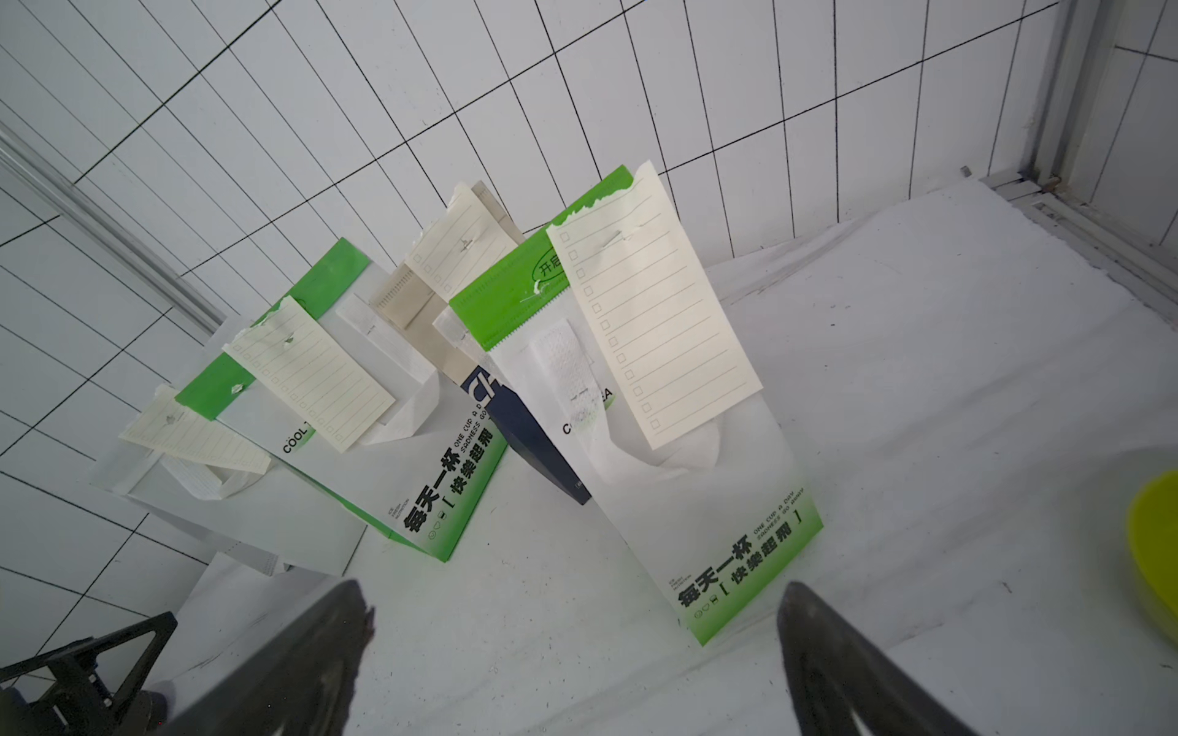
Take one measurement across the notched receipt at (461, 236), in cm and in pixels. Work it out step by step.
Actual size ≈ 7.0 cm
Edges: (417, 274), (490, 212)
Size in the image = √((490 - 417)² + (274 - 212)²) = 96 px
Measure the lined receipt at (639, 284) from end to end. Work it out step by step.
Actual size ≈ 13.0 cm
Edges: (598, 202), (707, 420)
Size in the image = √((707 - 598)² + (420 - 202)²) = 244 px
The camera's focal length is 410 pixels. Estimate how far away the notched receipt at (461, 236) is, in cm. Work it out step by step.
Distance = focal length × actual size / size in the image = 410 × 7.0 / 96 = 29.9 cm
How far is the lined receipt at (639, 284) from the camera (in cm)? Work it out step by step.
Distance = focal length × actual size / size in the image = 410 × 13.0 / 244 = 21.8 cm
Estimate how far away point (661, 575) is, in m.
0.26
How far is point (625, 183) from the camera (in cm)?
22.2
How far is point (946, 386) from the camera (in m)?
0.33
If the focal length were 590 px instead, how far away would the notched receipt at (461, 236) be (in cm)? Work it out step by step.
Distance = focal length × actual size / size in the image = 590 × 7.0 / 96 = 43.0 cm
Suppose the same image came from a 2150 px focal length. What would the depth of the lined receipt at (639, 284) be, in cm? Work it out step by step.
Distance = focal length × actual size / size in the image = 2150 × 13.0 / 244 = 114.5 cm
